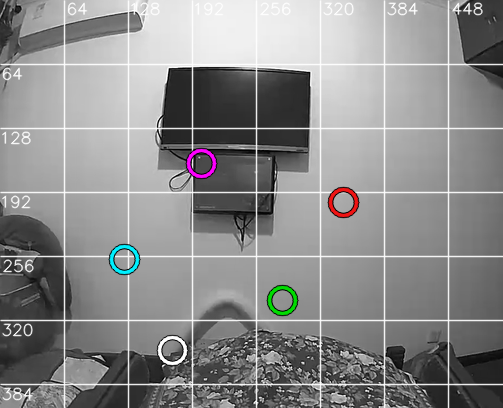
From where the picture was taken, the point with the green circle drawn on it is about 5.5 feet away.
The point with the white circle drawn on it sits 5.4 feet from the camera.
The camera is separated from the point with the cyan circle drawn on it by 5.4 feet.
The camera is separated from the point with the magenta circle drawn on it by 5.3 feet.
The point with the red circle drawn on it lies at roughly 5.6 feet from the camera.
